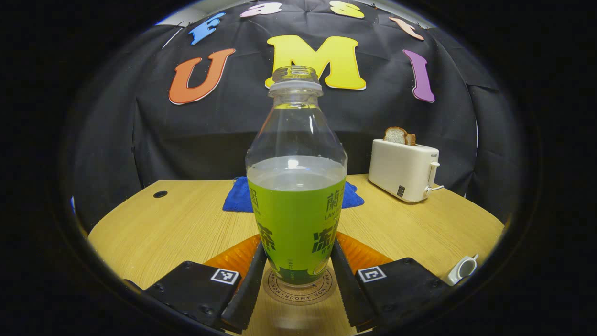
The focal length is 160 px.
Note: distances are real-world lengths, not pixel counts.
Pixel column 281, row 184 from pixel column 289, row 198, distance? Tell me briefly.

Straight line: 0.3 inches.

Find out if pixel column 401, row 193 is farther than 8 inches from the camera

yes

please estimate depth for pixel column 281, row 184
Tell me briefly.

Roughly 2.7 inches from the viewpoint.

Of the two, pixel column 287, row 229 and pixel column 410, row 228, which is closest to the camera? Tell me briefly.

Pixel column 287, row 229.

Which is closer to where the photo was taken from, pixel column 211, row 92 or pixel column 289, row 198? Answer in a sentence.

Pixel column 289, row 198 sits closer.

